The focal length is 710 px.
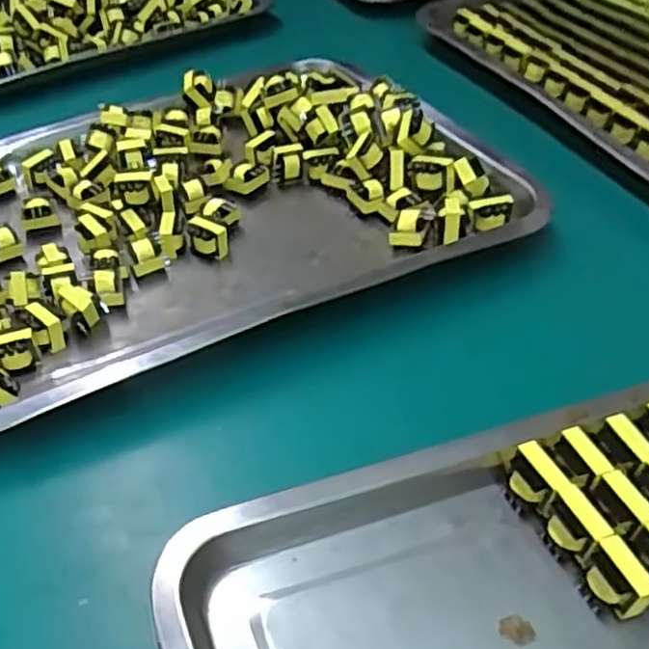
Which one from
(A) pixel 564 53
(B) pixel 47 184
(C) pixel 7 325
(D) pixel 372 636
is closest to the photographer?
(D) pixel 372 636

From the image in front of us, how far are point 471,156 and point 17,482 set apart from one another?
13.26 inches

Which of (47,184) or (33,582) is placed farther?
(47,184)

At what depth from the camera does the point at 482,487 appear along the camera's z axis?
0.32 m

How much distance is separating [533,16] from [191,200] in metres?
0.36

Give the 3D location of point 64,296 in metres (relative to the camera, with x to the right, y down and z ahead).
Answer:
(-0.143, -0.015, 0.376)

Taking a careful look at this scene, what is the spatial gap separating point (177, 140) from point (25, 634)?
367 millimetres

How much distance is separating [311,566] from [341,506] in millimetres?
28

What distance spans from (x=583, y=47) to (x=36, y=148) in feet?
1.37

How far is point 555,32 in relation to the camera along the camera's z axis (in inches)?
25.02

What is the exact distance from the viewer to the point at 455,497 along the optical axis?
31.7 cm

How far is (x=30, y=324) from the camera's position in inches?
14.28

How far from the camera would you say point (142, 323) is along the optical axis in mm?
398

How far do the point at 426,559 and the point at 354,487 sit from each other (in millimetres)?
41

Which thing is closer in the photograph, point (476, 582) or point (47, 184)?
point (476, 582)

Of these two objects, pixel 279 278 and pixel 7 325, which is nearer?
pixel 7 325

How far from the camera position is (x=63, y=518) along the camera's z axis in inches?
11.70

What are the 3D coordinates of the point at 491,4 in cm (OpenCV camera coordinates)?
(13.2, -26.2, 66.1)

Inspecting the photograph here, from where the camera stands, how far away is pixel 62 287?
38.1 centimetres

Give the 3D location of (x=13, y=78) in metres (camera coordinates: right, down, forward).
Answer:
(-0.268, -0.209, 0.602)

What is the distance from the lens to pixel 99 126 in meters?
0.51

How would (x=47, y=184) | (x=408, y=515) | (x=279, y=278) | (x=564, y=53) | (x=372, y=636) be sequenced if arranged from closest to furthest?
(x=372, y=636) < (x=408, y=515) < (x=279, y=278) < (x=47, y=184) < (x=564, y=53)

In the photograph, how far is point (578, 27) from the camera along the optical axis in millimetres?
640
